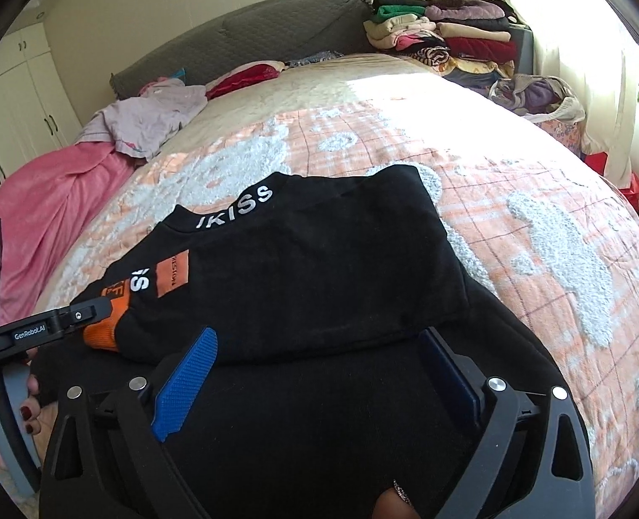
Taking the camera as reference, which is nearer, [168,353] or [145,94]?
[168,353]

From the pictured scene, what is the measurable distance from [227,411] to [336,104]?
0.597 meters

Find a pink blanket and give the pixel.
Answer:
(46, 202)

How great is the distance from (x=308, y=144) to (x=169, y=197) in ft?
0.812

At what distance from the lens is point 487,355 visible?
11.8 cm

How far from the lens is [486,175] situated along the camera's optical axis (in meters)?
0.241

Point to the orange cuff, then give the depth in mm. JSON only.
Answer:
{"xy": [105, 332], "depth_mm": 166}

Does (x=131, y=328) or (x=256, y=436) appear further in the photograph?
(x=131, y=328)

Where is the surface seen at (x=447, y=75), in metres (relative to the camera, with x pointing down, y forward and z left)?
(-1.010, 1.025, -0.707)

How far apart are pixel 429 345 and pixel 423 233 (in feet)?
0.322

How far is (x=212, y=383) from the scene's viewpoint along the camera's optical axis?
0.145 meters

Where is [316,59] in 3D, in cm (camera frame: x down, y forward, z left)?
(-129.7, 130.4, 1.9)

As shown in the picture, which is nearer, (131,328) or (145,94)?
(131,328)

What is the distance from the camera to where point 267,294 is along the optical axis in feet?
0.609

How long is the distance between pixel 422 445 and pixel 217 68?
83.62 inches

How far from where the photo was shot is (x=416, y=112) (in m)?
0.399

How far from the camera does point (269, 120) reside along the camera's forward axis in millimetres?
517

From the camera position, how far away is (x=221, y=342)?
164 millimetres

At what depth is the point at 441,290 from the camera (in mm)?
147
